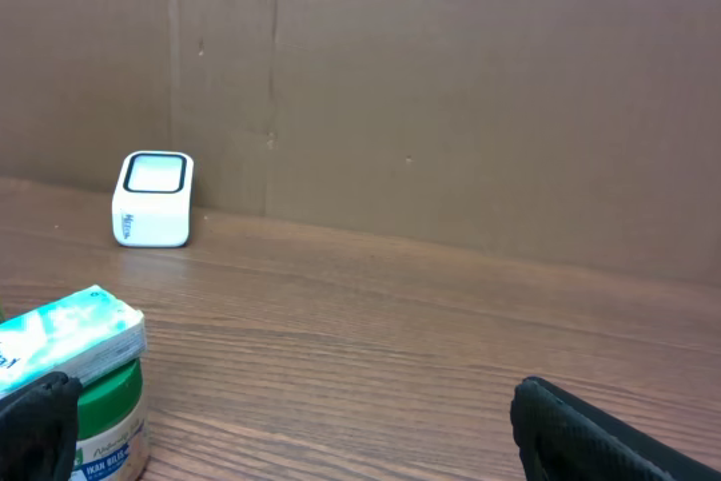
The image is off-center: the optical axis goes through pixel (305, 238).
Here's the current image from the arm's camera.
Taking the point where the gripper's fingers meet when closed as the origin, give the x, y, z location of the teal Kleenex tissue pack in millimetres along the camera axes, x forward, y right, z up.
Answer:
(120, -114, -15)
